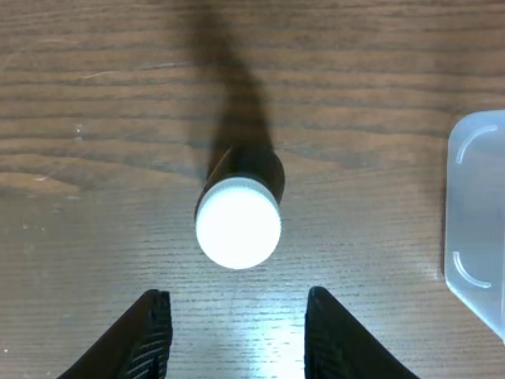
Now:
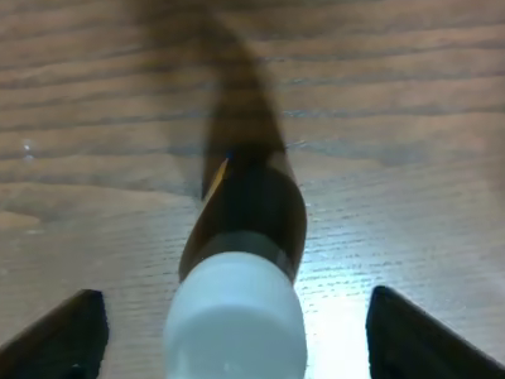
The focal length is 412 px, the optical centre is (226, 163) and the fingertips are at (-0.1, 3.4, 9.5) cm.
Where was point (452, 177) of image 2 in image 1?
[393, 180]
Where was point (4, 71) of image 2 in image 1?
[71, 72]
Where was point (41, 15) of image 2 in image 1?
[105, 35]
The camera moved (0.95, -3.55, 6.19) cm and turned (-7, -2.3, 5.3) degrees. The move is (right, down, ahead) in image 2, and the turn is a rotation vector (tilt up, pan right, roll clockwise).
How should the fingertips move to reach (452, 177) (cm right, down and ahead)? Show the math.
In image 1: (393, 180)
Lens distortion: small
Without the rotation = (393, 180) rotated by (7, 2.3, -5.3) degrees = (412, 113)
Parallax in y = 113 - 177 = -64 px
Pixels from centre = 113 - 163 = -50 px
Depth = (focal length * move down - pixels from centre * move ahead) / parallax = (412 * (-3.55) - (-50) * 6.19) / (-64) = (-1462.6 - (-309.5)) / (-64) = -1153.1 / (-64) = 18.0 cm
Right of the camera = (x - centre x) * depth / focal length = (452 - 226) * 18.0 / 412 = 9.9 cm
Down from the camera = (y - centre y) * depth / focal length = (177 - 163) * 18.0 / 412 = 0.6 cm
From the fingertips = (right, down, depth) - fingertips = (9.9, 0.6, 18.0) - (-0.1, 3.4, 9.5) = (10.0, -2.8, 8.5) cm
Between the fingers? no
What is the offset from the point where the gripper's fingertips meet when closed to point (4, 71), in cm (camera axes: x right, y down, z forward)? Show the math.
In image 1: (71, 72)
Lens distortion: small
Without the rotation = (71, 72) rotated by (7, 2.3, -5.3) degrees = (75, 34)
Parallax in x = 75 - 4 = 71 px
Pixels from centre = 75 - 226 = -151 px
Depth = (focal length * move right - pixels from centre * move ahead) / parallax = (412 * 0.95 - (-151) * 6.19) / 71 = (391.4 - (-934.69)) / 71 = 1326.09 / 71 = 18.7 cm
Right of the camera = (x - centre x) * depth / focal length = (4 - 226) * 18.7 / 412 = -10.1 cm
Down from the camera = (y - centre y) * depth / focal length = (71 - 163) * 18.7 / 412 = -4.2 cm
From the fingertips = (right, down, depth) - fingertips = (-10.1, -4.2, 18.7) - (-0.1, 3.4, 9.5) = (-10.0, -7.6, 9.2) cm
Between the fingers? no
